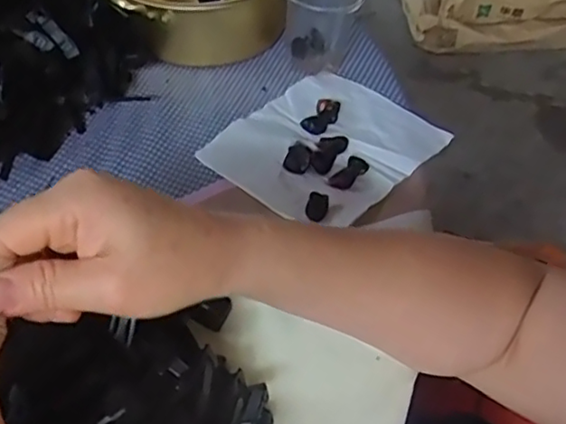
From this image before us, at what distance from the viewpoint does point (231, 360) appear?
0.381 meters

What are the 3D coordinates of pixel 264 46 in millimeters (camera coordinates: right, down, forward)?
(-18, -163, 620)

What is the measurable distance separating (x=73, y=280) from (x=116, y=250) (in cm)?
2.0

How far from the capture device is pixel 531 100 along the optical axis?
197.8cm

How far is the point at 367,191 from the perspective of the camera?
1.554 feet

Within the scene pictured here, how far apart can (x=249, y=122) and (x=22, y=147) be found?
18.2cm

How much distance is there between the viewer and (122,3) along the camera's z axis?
544mm

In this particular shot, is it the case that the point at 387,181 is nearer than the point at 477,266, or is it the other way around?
the point at 477,266

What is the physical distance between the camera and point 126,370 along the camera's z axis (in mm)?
284

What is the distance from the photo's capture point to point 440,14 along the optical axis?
2117 mm

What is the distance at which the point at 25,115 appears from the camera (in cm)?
49.4

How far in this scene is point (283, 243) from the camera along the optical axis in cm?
28.3

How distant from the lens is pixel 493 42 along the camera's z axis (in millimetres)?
2119

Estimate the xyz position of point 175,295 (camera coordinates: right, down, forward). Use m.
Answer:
(-0.043, 0.033, 0.250)

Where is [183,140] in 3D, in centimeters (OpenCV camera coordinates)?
(-8.2, -5.9, 52.1)

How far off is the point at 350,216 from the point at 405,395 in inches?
5.40

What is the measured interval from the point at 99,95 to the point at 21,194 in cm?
10.7

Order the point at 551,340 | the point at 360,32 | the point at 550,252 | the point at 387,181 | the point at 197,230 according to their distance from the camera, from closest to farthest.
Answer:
the point at 197,230, the point at 551,340, the point at 387,181, the point at 360,32, the point at 550,252

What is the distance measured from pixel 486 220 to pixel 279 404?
4.384 ft

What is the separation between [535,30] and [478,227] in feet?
2.966

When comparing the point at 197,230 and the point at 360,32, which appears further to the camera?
the point at 360,32

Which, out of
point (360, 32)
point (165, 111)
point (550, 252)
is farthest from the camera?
point (550, 252)

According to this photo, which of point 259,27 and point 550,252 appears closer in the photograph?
point 259,27
